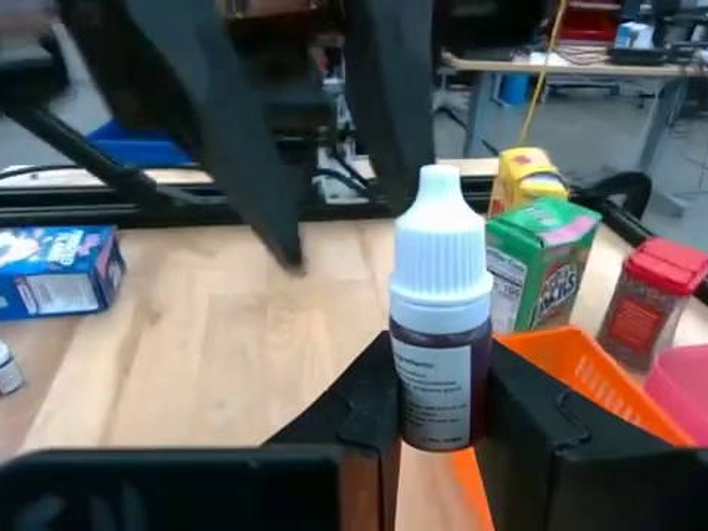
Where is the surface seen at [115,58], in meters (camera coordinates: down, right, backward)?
(-0.049, -0.056, -0.115)

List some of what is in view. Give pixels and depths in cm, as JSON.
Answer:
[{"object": "small white-capped dropper bottle", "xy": [434, 332], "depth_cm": 7.7}]

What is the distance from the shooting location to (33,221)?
0.49 meters

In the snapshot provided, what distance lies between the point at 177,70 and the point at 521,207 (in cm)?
24.5

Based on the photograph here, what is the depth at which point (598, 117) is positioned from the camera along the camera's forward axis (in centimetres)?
384.8

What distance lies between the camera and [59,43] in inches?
5.09

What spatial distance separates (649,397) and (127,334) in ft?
1.17

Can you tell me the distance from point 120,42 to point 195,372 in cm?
26.6

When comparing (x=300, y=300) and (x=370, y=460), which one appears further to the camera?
(x=300, y=300)

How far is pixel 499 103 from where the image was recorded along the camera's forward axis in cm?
359.2

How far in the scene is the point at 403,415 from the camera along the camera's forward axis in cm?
8.3

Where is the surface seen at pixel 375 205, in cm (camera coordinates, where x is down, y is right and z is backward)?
(-6.7, 2.5, -53.5)

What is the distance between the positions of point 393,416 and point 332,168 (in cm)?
52.0

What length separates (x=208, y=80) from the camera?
0.330ft

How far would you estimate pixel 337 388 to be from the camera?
0.08m

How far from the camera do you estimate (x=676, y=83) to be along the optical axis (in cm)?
238.2

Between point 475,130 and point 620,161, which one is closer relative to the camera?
point 475,130

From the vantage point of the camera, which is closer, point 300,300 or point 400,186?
point 400,186
